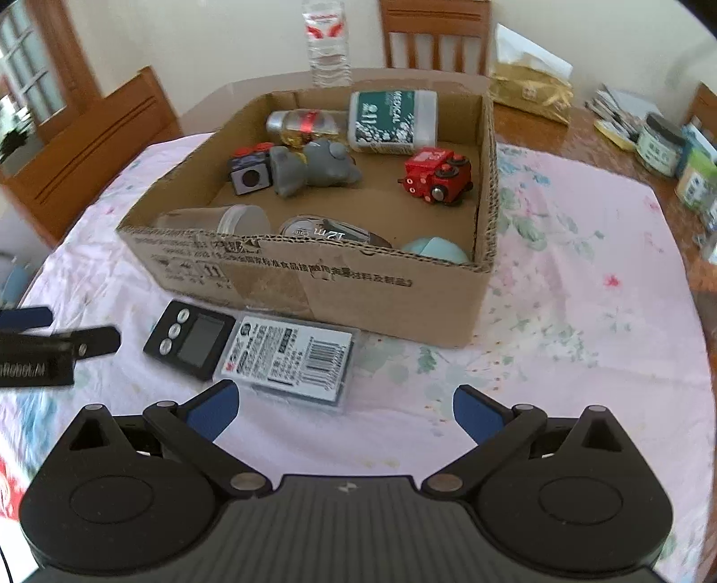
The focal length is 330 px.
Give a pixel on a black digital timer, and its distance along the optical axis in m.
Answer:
(191,338), 0.222 m

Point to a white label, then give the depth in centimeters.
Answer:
[291, 358], 20.1 centimeters

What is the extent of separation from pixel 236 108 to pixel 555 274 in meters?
0.56

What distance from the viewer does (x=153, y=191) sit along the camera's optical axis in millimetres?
224

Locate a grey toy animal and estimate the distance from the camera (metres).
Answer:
[309,168], 0.254 metres

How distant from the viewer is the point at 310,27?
1.160ft

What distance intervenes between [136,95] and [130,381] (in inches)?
23.45

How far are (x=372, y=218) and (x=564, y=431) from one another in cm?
20.7

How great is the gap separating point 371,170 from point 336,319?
0.16 m

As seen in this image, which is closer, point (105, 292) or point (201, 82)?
point (105, 292)

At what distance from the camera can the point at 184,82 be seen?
122.2cm

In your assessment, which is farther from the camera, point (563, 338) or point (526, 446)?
point (563, 338)

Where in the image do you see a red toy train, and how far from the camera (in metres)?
(437, 177), 0.228 metres

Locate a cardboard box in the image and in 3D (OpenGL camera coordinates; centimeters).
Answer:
(358, 292), at (0.6, 0.9, -17.4)

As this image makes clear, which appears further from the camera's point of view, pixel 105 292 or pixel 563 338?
pixel 105 292

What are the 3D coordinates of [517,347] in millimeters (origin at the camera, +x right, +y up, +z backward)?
(109, -25, -193)

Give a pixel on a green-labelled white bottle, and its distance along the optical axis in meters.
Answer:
(392,120), 0.269 meters

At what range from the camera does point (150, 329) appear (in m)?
0.24

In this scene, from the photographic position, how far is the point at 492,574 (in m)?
0.03

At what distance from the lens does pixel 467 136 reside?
0.995ft

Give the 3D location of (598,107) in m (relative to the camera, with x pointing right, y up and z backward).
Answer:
(0.448, 0.358, -0.383)

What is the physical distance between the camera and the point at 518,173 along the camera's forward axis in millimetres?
292

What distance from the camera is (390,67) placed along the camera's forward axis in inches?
37.63
